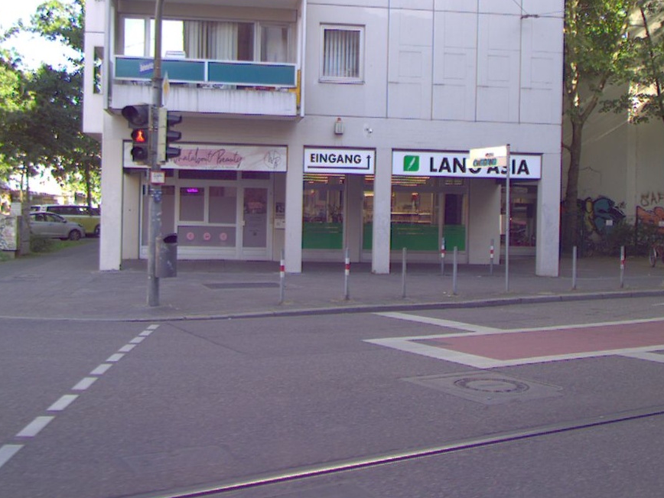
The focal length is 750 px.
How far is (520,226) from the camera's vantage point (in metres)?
31.4

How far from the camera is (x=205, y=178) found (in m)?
23.2

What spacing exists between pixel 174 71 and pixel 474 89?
7880 millimetres

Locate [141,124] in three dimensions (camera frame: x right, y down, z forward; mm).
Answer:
(-3161, -1982, 12259)

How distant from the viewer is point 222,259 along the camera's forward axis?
75.8 ft

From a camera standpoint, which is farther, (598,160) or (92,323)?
(598,160)

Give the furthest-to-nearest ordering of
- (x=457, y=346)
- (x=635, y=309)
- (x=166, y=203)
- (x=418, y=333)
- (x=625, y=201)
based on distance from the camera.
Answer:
(x=625, y=201) > (x=166, y=203) > (x=635, y=309) > (x=418, y=333) > (x=457, y=346)

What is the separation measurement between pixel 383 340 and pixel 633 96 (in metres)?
25.3

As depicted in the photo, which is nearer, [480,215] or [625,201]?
[480,215]

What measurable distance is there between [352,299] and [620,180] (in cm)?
2556

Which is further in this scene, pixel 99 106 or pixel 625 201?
pixel 625 201

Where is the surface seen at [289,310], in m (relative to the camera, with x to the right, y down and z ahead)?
(-0.71, 0.97, 12.44)

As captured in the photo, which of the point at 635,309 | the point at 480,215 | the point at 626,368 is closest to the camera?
the point at 626,368

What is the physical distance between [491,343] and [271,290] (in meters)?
6.26

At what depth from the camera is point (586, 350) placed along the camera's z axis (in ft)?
28.8

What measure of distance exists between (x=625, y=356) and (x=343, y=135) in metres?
12.0

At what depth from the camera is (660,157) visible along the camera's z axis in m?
34.1

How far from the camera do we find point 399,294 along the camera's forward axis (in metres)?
14.4

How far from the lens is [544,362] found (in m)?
7.98

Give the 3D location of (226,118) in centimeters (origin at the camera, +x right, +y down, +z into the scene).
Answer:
(-271, -318, 1894)

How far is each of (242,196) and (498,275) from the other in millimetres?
8529

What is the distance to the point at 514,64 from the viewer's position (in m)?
20.1

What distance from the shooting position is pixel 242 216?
2344cm
